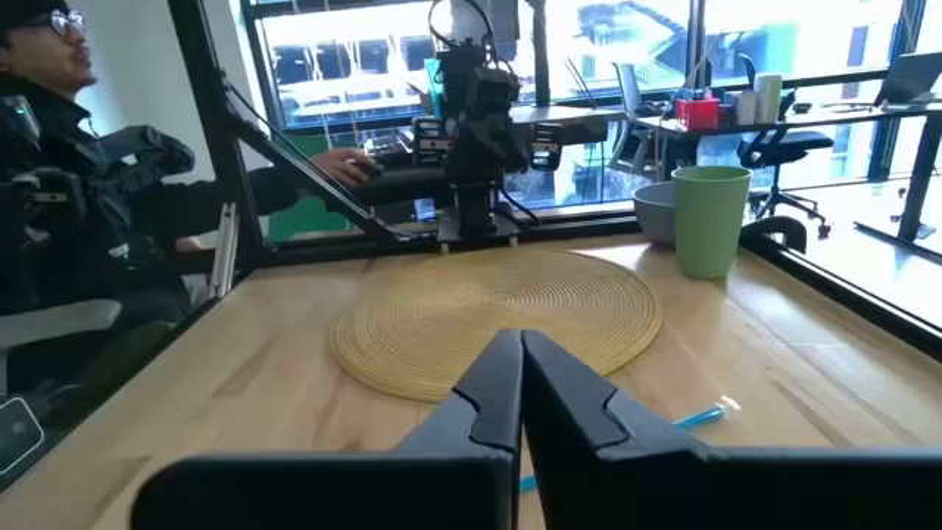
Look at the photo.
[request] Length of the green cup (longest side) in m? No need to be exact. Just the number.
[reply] 0.14
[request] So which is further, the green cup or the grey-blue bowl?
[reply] grey-blue bowl
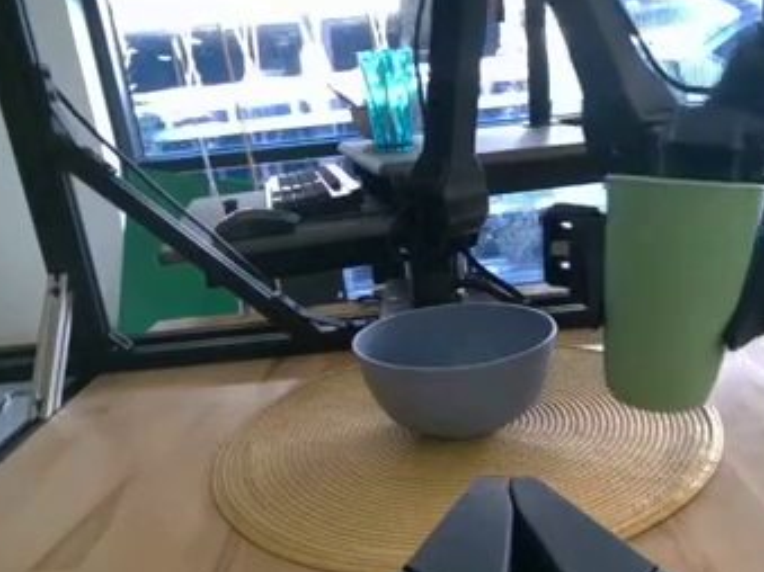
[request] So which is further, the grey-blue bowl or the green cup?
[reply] grey-blue bowl
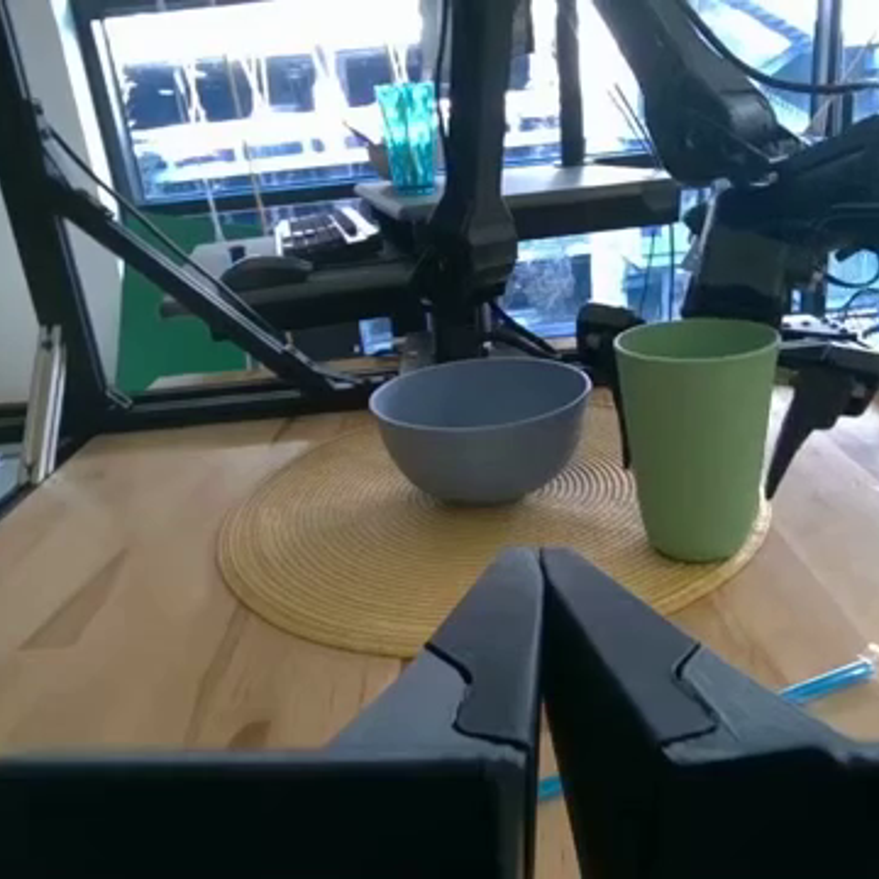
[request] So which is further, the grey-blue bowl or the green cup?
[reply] grey-blue bowl
